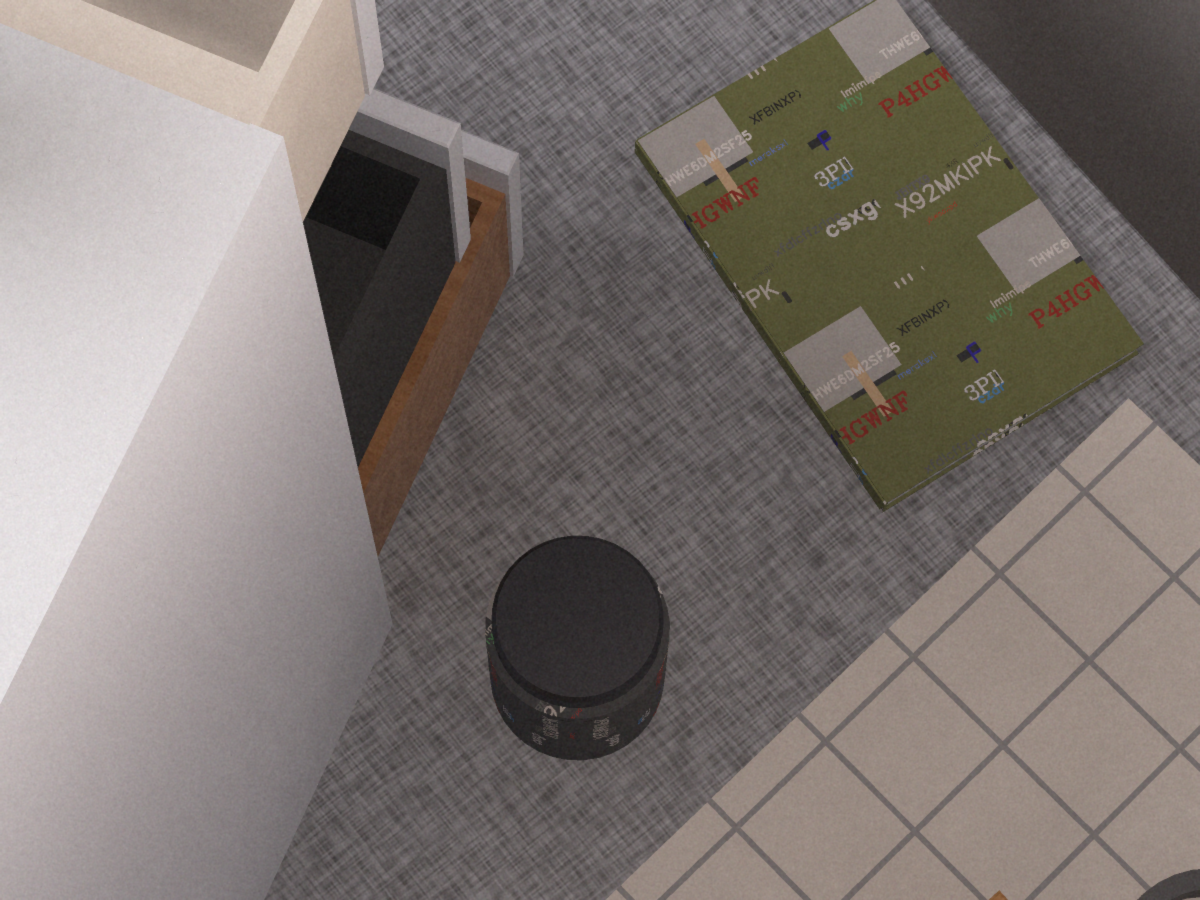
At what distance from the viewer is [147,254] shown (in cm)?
95.3

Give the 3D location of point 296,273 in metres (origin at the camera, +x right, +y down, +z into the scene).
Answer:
(-0.100, -0.058, 1.052)

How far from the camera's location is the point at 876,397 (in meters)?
1.558

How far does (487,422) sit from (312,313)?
0.474 m

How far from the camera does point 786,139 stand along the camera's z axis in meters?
1.598

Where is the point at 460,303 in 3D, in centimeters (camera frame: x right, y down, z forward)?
(-6.4, -6.7, 147.8)

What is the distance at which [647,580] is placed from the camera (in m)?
1.425

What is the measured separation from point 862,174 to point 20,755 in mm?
740

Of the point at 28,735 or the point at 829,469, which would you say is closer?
the point at 28,735

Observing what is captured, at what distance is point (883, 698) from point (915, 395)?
0.149 metres

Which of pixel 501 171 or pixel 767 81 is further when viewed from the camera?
pixel 767 81

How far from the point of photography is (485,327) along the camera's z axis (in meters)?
1.571

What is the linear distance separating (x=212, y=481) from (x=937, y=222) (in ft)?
2.028

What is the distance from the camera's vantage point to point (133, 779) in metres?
1.122

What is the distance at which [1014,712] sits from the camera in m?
1.528

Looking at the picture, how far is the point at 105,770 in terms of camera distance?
3.524ft

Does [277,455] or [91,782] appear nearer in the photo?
[91,782]
